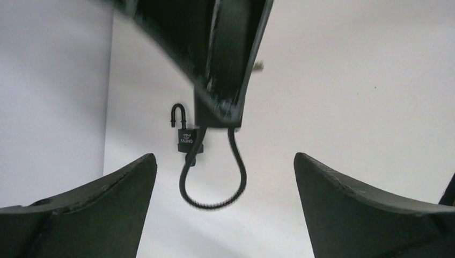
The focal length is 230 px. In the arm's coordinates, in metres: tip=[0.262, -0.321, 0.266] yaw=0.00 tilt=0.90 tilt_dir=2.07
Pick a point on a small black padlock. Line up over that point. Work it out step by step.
Small black padlock: at (186, 134)
Going straight down, the gripper lands at: (308, 123)
Gap right in the image ≈ -0.230 m
Gap up in the image ≈ -0.032 m
Image right, in the arm's axes = (cos(yaw), sin(yaw)) = (cos(0.00), sin(0.00)) = (1.000, 0.000)
Image up, in the arm's axes = (-sin(yaw), cos(yaw)) = (0.000, 1.000)
Move = gap right × image right + gap up × image up = -0.230 × (1.000, 0.000) + (-0.032) × (0.000, 1.000) = (-0.230, -0.032) m
Goal = tip + move = (0.262, -0.321) + (-0.230, -0.032) = (0.032, -0.353) m
Distance to move = √((-0.230)² + (-0.032)²) = 0.232 m
Lined up before moving (within 0.02 m)? 0.232 ≥ 0.02, so no
